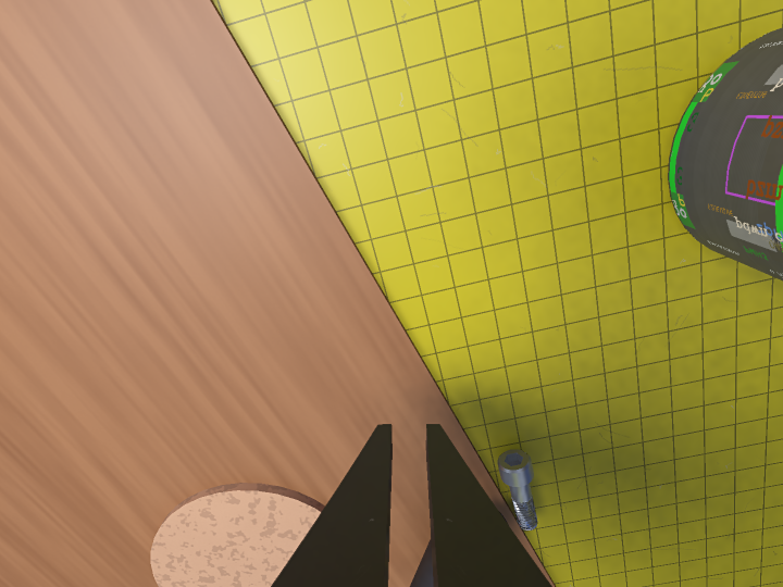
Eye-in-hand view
Q: in the end effector's frame, how should the end effector translate to align with the spot at (82, 198)?
[A] 10.1 cm to the right, 6.0 cm down
[B] 10.1 cm to the left, 6.0 cm up
[C] 10.1 cm to the right, 6.0 cm up
[D] 10.1 cm to the left, 6.0 cm down
=> [B] 10.1 cm to the left, 6.0 cm up
how far sideways is the bolt from the tool tip
[A] 4.1 cm to the left
[B] 4.1 cm to the right
=> [B] 4.1 cm to the right
What's the distance from the claw tips to the coaster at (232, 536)?
[A] 10.6 cm
[B] 17.6 cm
=> [A] 10.6 cm
